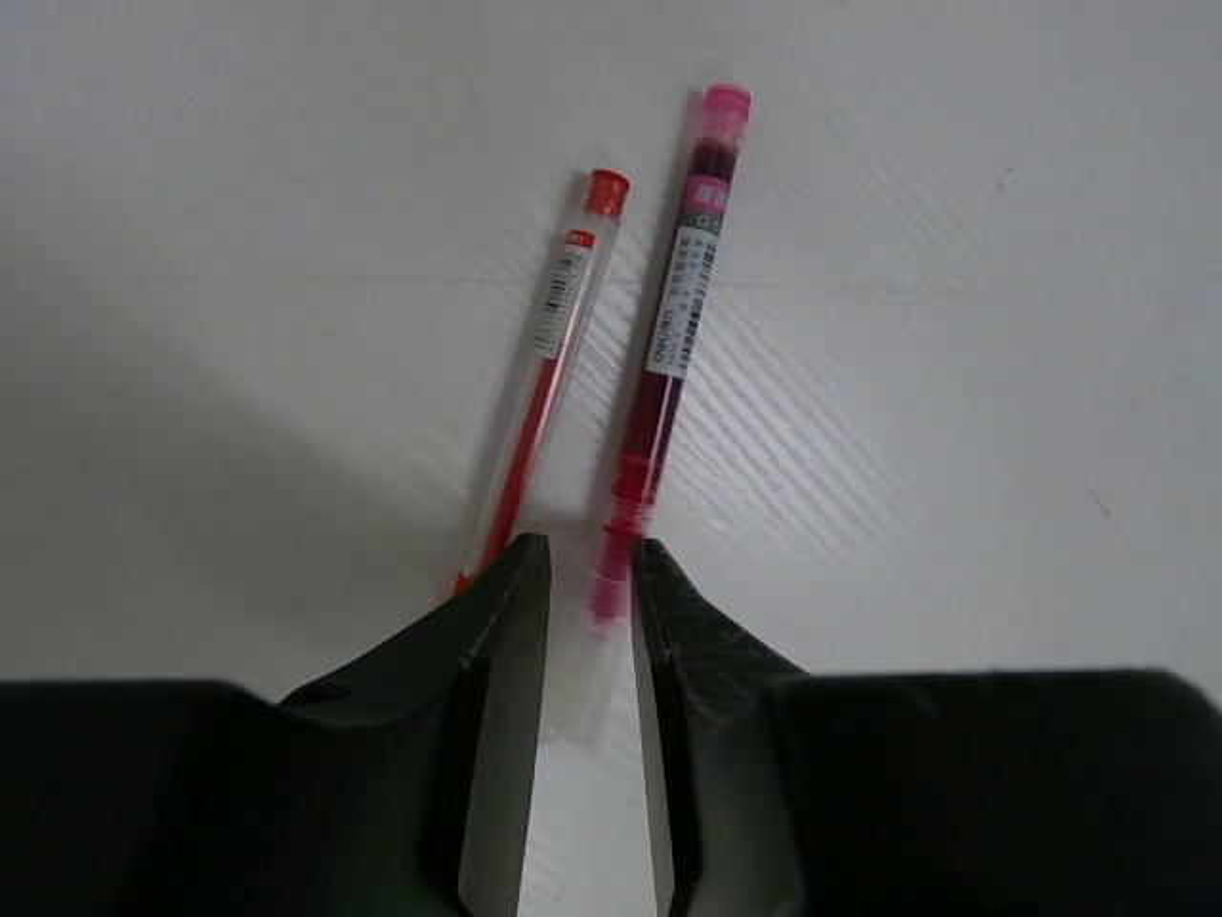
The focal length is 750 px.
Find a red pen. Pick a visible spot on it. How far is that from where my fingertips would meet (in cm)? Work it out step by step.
Where the fingertips would meet: at (586, 551), depth ~ 14.9 cm
Red pen: at (728, 104), depth ~ 15.0 cm
Ahead = object depth - fingertip depth = 15.0 - 14.9 = 0.1 cm
Right of the fingertips ~ 2.8 cm
Down from the fingertips ~ -9.0 cm
Straight-line distance = sqrt(ahead**2 + right**2 + down**2) = sqrt(0.1**2 + 2.8**2 + (-9.0)**2) = 9.4 cm
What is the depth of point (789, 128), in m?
0.160
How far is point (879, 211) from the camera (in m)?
0.170
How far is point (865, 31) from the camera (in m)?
0.162
